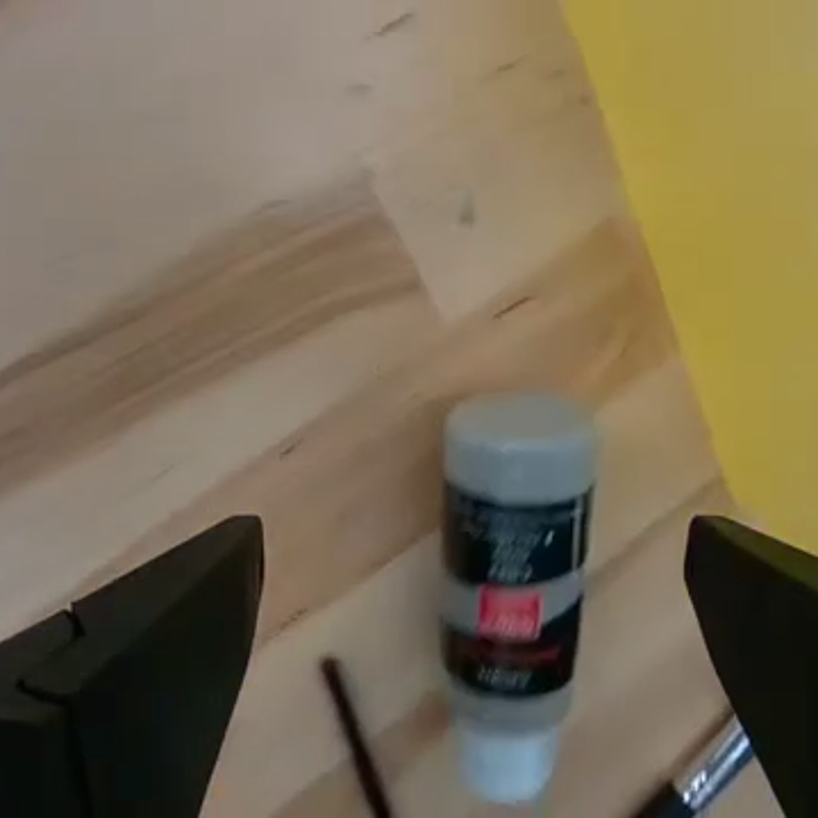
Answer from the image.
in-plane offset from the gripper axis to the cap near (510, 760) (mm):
right by 14, down by 86
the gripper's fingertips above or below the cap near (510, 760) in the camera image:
above
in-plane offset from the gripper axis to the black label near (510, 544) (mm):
right by 10, down by 24
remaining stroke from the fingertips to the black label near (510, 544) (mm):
42
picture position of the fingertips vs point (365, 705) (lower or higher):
higher
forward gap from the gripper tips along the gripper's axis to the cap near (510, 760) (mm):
45
